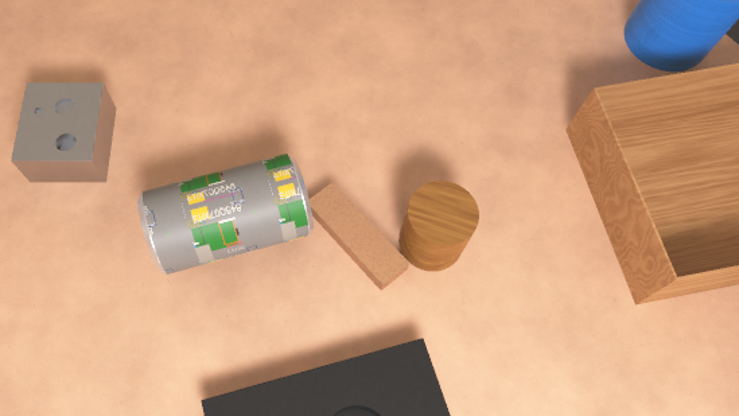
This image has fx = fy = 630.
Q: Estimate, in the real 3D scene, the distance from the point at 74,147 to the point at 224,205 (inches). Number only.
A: 5.7
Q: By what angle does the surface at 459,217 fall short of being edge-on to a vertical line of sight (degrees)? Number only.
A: 90
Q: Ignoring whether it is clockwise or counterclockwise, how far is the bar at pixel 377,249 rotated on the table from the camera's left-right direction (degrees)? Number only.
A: 48
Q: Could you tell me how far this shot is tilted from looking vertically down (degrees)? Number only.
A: 26
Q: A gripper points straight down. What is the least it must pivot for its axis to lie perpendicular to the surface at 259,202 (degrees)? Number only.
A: 23
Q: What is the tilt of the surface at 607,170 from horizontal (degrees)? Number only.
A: 90
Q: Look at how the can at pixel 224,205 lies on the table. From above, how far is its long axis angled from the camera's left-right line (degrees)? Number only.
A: 19
